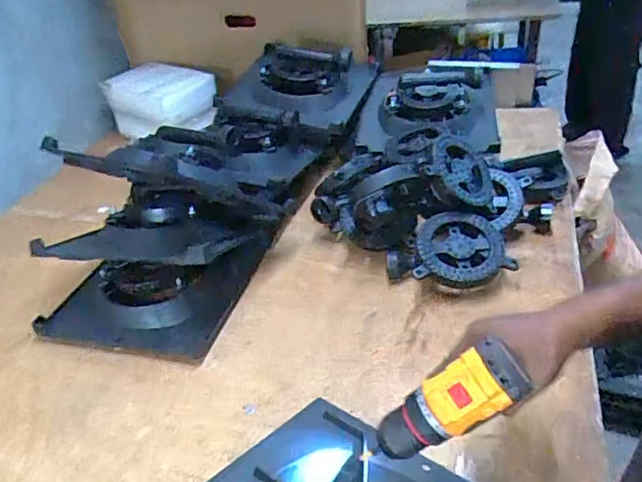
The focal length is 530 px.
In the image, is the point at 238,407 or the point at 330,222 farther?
the point at 330,222

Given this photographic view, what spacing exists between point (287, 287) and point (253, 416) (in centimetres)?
24.8

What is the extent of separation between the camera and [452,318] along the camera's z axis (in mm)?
785

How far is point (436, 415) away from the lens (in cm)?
43.9

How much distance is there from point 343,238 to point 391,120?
0.324 metres

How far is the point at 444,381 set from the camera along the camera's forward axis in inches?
17.51

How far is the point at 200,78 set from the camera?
1.320 meters

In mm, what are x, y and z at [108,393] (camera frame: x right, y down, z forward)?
(-297, 213, 738)

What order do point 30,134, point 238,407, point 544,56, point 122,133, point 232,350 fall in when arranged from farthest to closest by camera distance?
1. point 544,56
2. point 122,133
3. point 30,134
4. point 232,350
5. point 238,407

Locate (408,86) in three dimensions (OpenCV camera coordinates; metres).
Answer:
(0.196, -0.346, 1.176)

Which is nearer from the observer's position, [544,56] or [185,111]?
[185,111]

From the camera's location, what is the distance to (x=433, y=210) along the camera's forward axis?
922 millimetres

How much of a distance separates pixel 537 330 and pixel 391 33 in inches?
84.06

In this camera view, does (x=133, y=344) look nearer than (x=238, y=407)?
No

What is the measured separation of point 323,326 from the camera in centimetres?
80.1

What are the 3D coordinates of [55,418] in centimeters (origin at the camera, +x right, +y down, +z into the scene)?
(-35.9, 24.0, 71.0)

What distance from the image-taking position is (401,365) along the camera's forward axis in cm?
73.0

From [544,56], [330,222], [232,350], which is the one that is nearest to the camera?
[232,350]

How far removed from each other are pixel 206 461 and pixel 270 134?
634 millimetres

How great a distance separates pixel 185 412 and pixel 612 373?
527 millimetres

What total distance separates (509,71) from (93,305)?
1.405 metres

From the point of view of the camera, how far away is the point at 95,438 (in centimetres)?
68.4

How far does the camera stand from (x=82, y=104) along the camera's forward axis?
1.335m
